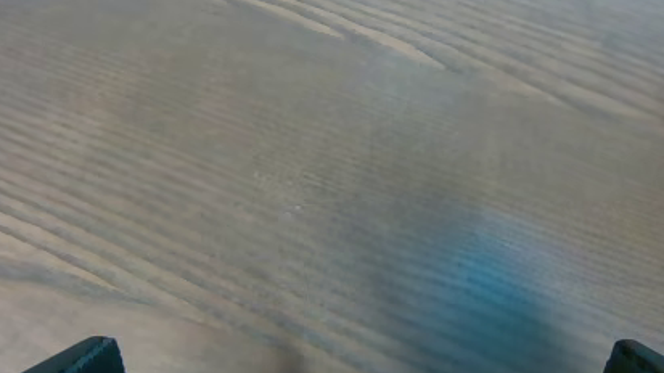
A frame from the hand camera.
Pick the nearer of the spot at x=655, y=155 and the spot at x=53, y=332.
the spot at x=53, y=332

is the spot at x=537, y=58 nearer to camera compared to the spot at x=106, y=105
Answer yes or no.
no

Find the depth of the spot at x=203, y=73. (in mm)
279 millimeters

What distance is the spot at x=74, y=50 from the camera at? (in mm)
282 millimeters

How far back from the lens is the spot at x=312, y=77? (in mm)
284 millimeters

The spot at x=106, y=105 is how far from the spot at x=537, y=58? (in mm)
242 millimeters

